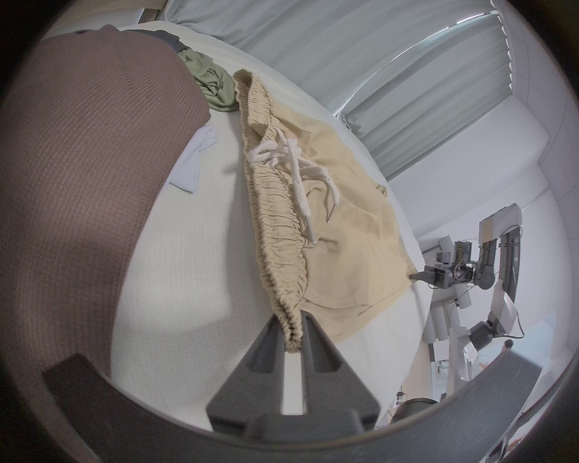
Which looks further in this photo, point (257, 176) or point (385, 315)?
point (385, 315)

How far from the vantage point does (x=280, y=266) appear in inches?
3.47

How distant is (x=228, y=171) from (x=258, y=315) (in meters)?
0.12

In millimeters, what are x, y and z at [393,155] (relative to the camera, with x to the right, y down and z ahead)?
(1231, -903, 1522)

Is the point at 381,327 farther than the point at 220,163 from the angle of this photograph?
Yes

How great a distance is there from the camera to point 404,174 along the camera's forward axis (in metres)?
1.75

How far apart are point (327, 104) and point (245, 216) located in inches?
54.30

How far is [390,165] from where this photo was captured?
165.8cm

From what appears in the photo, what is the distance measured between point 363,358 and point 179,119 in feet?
0.90

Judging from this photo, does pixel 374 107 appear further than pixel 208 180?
Yes

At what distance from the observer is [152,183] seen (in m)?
0.07

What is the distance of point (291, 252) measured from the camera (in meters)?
0.10

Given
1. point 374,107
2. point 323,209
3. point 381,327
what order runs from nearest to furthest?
point 323,209
point 381,327
point 374,107

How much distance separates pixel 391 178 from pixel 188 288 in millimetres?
2460

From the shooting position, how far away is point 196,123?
10.0 centimetres

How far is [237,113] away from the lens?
0.603 ft

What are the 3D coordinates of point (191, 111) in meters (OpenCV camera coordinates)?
(-0.081, -0.100, 0.096)

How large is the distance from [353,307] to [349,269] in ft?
0.13

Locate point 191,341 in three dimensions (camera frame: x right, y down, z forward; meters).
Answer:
(-0.050, 0.056, 0.062)

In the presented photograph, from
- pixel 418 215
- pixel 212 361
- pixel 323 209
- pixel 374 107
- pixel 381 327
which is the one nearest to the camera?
pixel 212 361

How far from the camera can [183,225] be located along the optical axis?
0.09m

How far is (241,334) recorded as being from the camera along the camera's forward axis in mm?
79

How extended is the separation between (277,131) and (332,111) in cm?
134.4
